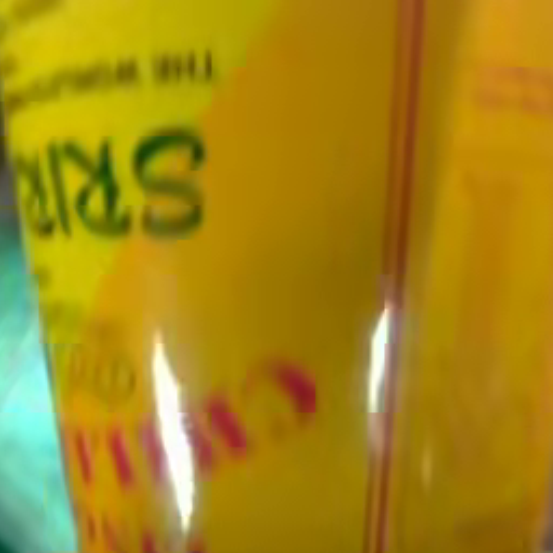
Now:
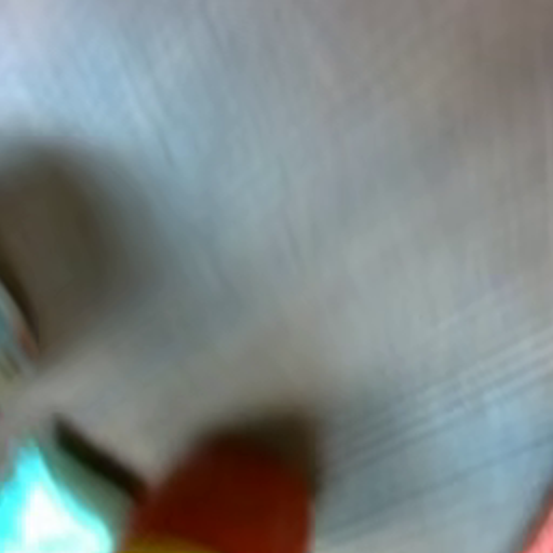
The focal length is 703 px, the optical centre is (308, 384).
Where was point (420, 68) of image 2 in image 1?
out of view
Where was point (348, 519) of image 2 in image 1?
hidden
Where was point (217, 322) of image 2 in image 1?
hidden
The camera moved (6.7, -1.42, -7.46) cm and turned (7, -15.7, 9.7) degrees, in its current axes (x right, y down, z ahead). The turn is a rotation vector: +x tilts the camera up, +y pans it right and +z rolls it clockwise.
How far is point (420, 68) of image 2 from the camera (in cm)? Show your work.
In image 1: out of view, so can't triangulate
Estimated depth ≈ 14.5 cm
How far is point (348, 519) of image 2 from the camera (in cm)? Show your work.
In image 1: hidden, so can't triangulate
Estimated depth ≈ 24.3 cm
